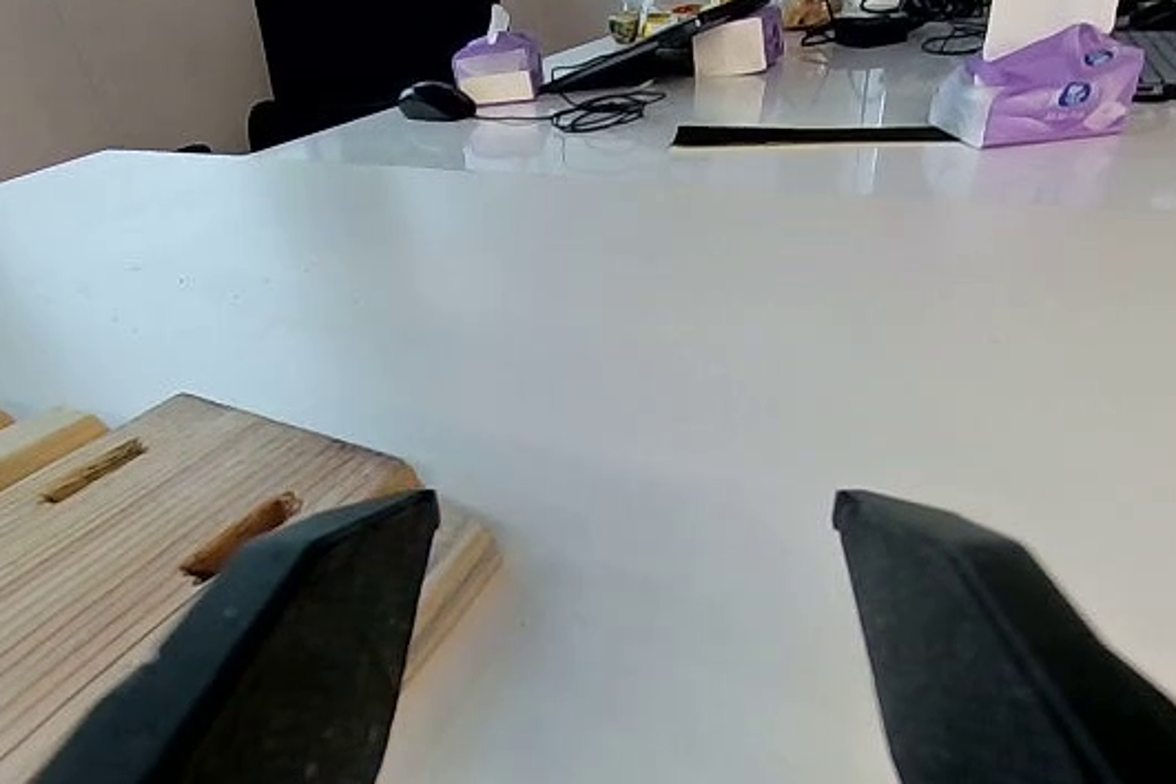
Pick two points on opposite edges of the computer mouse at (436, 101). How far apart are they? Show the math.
Physical size ≈ 9.2 cm
Edges: (397, 101), (472, 101)
Apparent size = 472 - 397 = 75 px
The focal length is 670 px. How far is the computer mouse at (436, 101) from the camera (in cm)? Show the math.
Depth = focal length · physical size / apparent size = 670 · 9.2 / 75 = 82.2 cm
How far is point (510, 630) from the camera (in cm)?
19.9
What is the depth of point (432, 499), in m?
0.10
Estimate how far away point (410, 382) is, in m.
0.32
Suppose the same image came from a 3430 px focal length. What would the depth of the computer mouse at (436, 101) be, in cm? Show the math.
Depth = focal length · physical size / apparent size = 3430 · 9.2 / 75 = 420.7 cm
